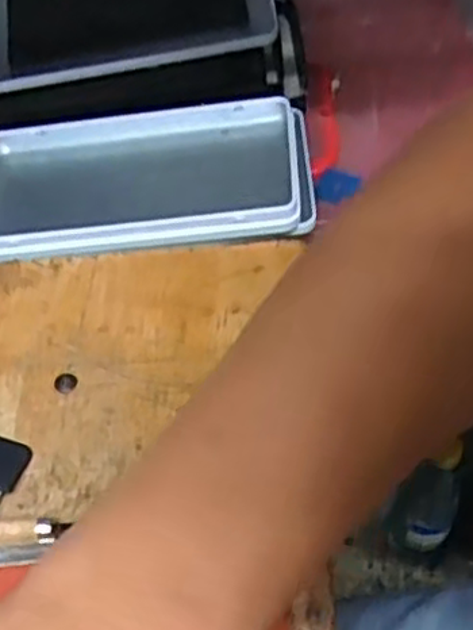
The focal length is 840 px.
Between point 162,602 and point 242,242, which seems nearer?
point 162,602

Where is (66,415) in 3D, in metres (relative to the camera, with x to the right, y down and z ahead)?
(-0.077, 0.045, 0.373)

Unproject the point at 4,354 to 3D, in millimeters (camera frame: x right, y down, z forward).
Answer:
(-111, 19, 397)

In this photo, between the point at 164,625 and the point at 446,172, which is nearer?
the point at 164,625

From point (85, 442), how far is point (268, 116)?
0.224 meters

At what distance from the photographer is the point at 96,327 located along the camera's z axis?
1.321 feet

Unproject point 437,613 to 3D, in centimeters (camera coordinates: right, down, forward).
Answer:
(11.6, 17.2, 47.4)

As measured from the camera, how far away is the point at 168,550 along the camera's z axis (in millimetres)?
198

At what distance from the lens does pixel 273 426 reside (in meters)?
0.222

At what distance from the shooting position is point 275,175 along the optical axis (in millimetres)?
507

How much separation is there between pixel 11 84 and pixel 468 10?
0.292 m

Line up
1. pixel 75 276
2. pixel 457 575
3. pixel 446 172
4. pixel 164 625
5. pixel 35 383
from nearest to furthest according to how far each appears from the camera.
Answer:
pixel 164 625 → pixel 446 172 → pixel 35 383 → pixel 75 276 → pixel 457 575

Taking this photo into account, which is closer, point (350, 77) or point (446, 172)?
point (446, 172)

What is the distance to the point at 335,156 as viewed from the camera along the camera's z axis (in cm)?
50.5

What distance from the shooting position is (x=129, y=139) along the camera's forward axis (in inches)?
19.41

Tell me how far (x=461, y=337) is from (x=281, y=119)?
27.1 cm

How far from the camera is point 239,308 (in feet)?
1.322

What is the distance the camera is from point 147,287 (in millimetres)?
417

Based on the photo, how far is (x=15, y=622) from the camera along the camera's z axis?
19.5 cm

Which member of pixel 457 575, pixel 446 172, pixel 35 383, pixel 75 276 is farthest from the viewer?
pixel 457 575

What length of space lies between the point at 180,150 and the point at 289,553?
13.15 inches

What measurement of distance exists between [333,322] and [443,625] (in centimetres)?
29.8

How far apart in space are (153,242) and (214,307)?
0.053m
